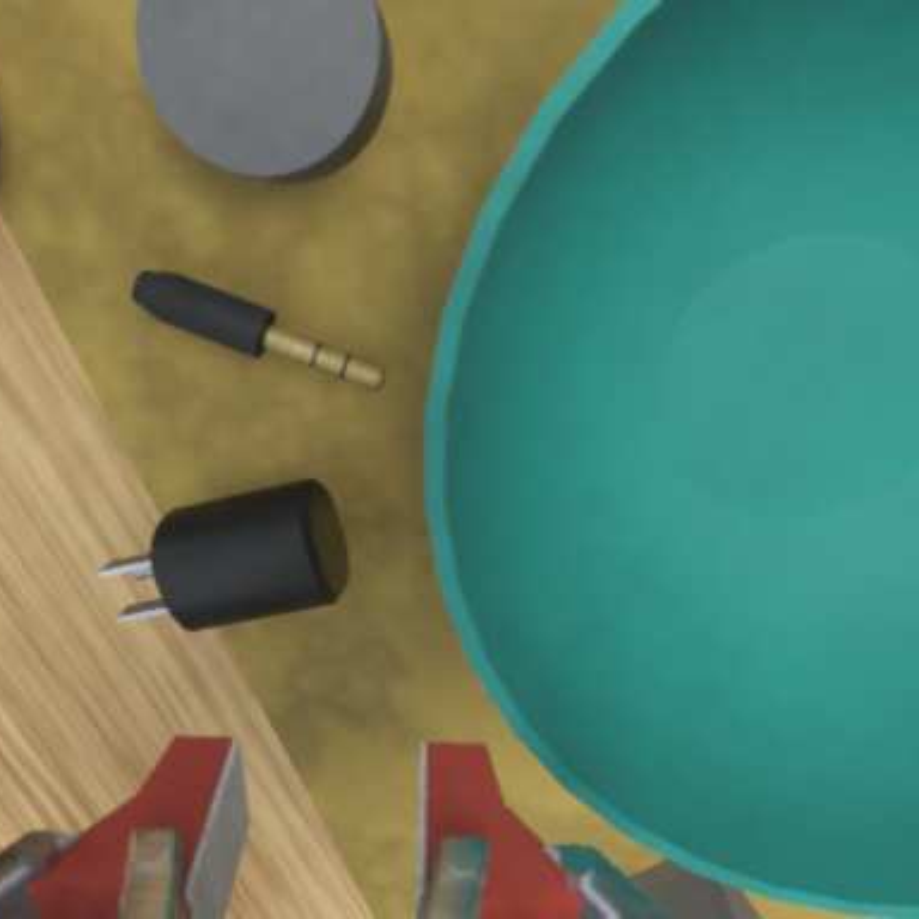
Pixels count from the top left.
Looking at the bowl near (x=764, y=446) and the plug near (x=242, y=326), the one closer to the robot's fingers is the plug.
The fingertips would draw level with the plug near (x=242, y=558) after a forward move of 5.2 centimetres.
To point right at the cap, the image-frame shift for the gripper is up.
